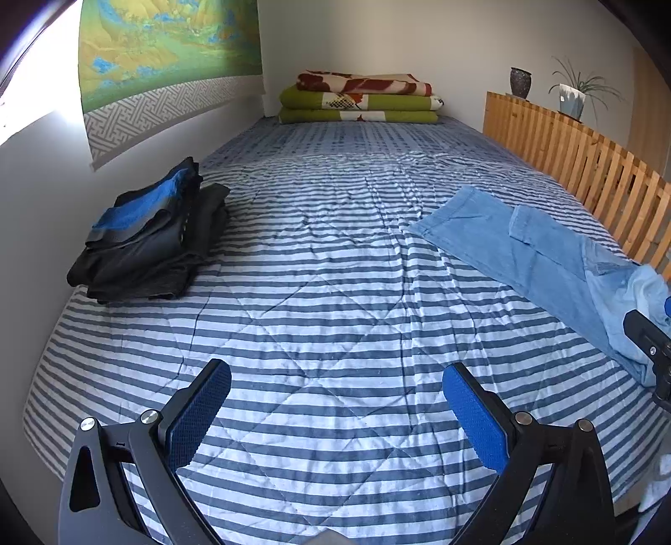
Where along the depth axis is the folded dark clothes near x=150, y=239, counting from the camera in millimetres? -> 311
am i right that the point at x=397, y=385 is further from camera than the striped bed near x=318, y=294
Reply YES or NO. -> NO
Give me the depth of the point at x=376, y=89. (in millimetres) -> 1130
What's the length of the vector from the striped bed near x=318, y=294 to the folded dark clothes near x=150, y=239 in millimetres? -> 266
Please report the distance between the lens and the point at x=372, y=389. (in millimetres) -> 249
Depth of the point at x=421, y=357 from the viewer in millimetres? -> 268
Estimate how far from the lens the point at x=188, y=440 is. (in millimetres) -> 65
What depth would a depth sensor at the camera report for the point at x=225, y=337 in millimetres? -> 303
